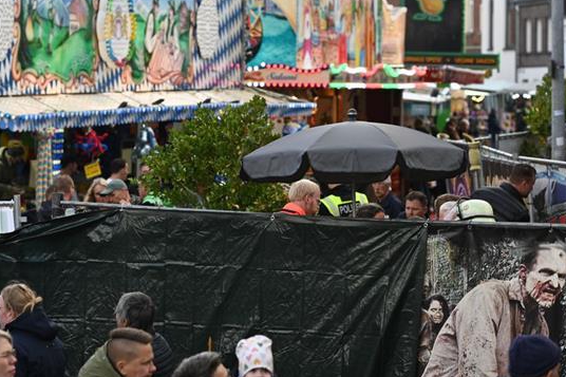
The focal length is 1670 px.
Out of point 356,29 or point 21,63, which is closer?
point 21,63

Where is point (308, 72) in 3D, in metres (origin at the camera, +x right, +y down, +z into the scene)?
(0.50, -2.25, 32.59)

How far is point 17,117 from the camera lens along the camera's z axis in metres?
21.6

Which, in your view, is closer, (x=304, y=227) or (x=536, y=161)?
(x=304, y=227)

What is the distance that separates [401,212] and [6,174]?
6.57 m

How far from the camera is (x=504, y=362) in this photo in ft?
30.2

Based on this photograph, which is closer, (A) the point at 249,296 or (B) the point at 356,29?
(A) the point at 249,296

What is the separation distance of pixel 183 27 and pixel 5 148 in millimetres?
7011

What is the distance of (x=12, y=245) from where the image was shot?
404 inches

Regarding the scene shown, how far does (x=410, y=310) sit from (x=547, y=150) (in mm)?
20343

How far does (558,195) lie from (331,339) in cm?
890

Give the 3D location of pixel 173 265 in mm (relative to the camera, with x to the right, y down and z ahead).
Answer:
(-650, 458, 9929)

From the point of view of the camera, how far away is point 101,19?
25404 millimetres

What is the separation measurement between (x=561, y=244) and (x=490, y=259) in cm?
39

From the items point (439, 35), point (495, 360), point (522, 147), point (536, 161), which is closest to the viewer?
point (495, 360)

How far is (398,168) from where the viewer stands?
13.2 metres

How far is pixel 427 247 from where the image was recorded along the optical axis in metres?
9.41

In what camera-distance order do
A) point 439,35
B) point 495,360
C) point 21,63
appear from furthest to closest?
point 439,35
point 21,63
point 495,360

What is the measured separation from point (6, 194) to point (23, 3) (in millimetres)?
2961

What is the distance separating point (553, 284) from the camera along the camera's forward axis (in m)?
9.24

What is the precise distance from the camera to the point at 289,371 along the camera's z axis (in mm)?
9627

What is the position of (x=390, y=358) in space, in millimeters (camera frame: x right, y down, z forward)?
(604, 958, 9438)

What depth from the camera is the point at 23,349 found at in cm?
815
